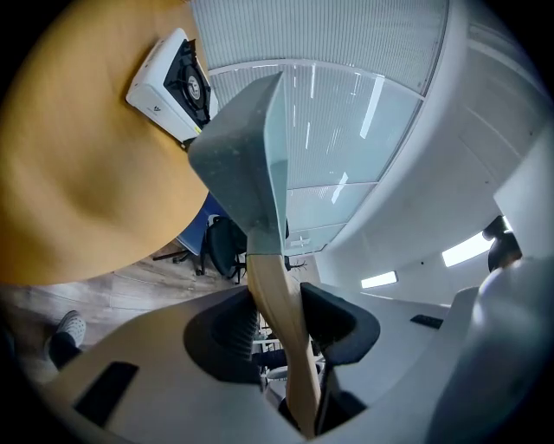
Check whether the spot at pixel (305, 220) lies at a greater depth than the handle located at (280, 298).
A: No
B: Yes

B

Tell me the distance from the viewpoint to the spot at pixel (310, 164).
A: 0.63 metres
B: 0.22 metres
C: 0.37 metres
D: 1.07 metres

D

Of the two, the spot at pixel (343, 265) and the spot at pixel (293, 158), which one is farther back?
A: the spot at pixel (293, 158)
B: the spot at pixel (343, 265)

B

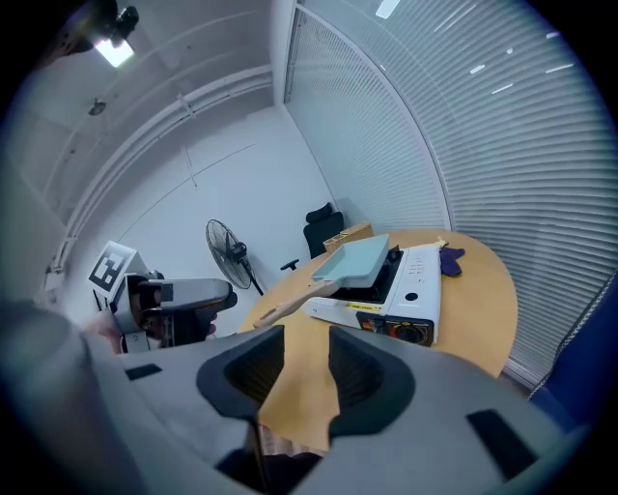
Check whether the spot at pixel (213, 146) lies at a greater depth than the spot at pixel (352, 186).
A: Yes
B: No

A

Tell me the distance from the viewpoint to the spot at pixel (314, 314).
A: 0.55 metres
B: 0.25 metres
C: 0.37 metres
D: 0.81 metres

C

